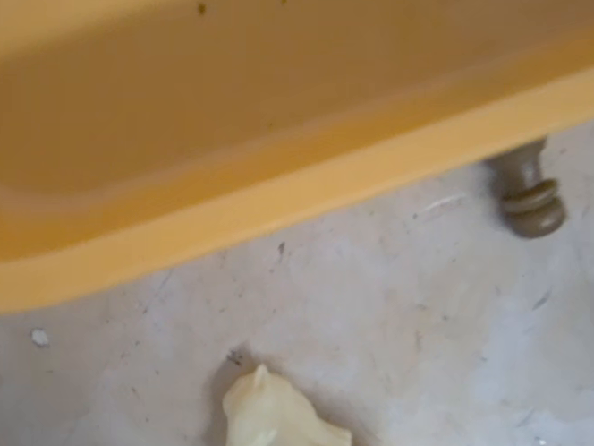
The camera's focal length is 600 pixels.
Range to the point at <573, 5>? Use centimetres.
It's 15.5 centimetres away.

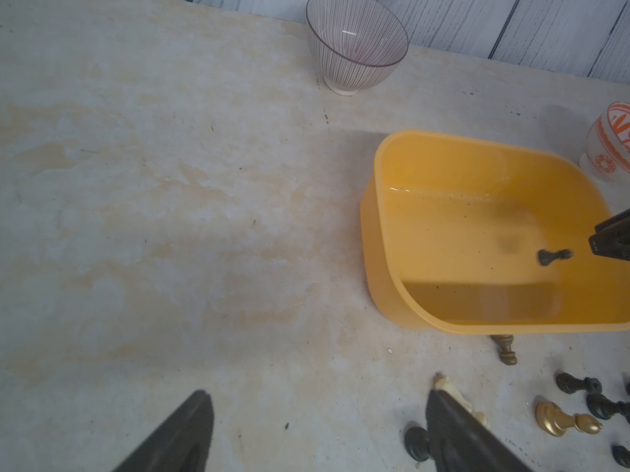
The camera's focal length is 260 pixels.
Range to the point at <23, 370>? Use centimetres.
It's 16.1 centimetres away.

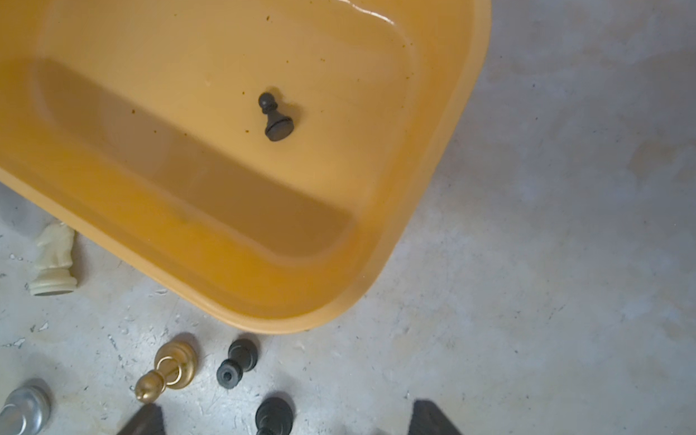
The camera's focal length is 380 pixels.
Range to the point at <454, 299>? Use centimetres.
It's 20.5 centimetres away.

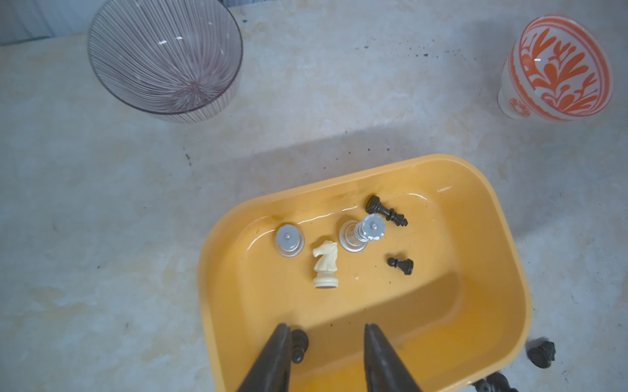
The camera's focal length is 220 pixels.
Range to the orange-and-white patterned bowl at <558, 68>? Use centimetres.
It's 25.9 centimetres away.

